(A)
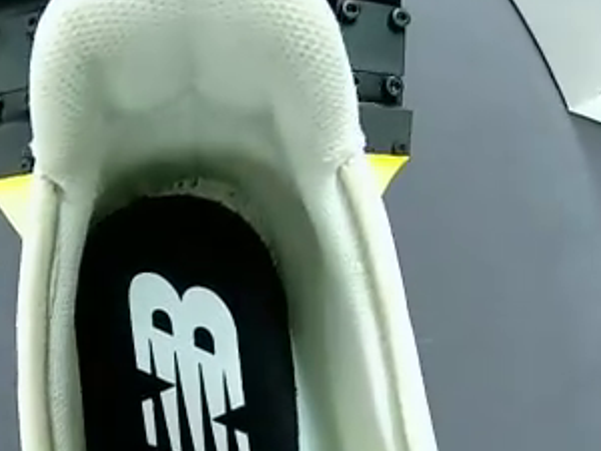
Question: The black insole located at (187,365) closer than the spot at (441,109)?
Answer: Yep

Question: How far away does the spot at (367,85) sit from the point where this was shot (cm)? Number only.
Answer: 10.9

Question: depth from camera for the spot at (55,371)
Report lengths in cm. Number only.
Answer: 6.3

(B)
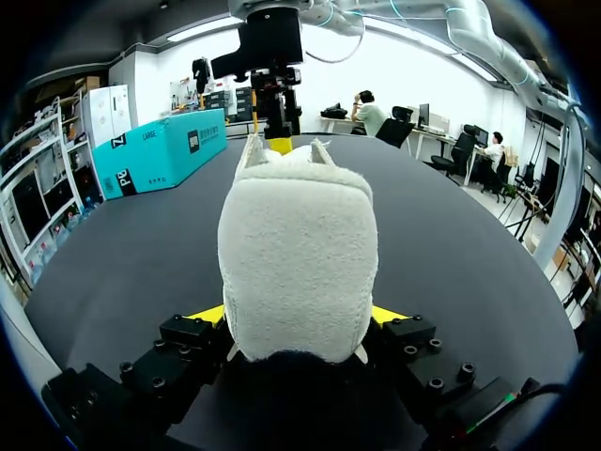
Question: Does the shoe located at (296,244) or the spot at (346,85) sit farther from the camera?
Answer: spot at (346,85)

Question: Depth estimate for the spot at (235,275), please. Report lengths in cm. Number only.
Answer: 6.0

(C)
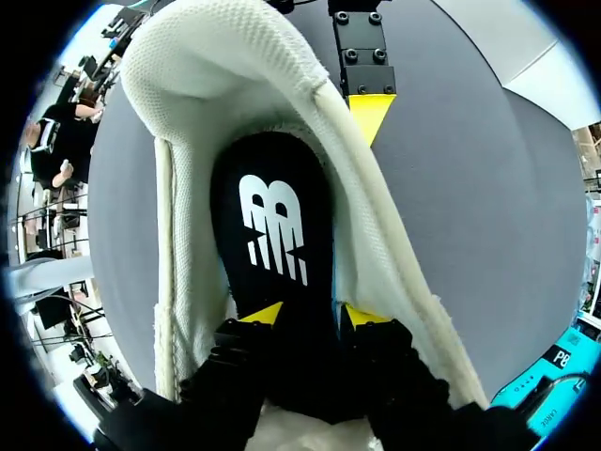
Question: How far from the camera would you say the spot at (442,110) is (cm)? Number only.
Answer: 11.3

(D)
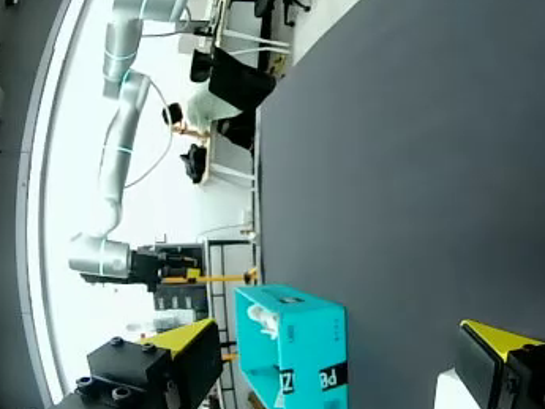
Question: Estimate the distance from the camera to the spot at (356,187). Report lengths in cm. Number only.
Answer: 65.5

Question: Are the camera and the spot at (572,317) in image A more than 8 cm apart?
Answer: Yep

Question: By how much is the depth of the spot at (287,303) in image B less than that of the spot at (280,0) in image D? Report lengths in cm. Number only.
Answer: 347.3

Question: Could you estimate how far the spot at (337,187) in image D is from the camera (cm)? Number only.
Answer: 72.6

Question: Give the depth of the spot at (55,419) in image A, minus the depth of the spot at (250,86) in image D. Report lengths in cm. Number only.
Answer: -257.3

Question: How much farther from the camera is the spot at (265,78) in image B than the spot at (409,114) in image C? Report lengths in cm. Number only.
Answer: 5.1

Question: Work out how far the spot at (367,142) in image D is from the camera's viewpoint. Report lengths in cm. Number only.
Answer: 62.0

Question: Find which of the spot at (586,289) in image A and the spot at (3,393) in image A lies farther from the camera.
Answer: spot at (586,289) in image A

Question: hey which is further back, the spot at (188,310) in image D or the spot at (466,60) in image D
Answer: spot at (188,310) in image D

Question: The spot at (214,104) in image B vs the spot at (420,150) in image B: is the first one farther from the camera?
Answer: Nope

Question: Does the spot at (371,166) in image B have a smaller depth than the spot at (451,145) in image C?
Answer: Nope

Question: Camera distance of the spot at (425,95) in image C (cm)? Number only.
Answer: 11.3

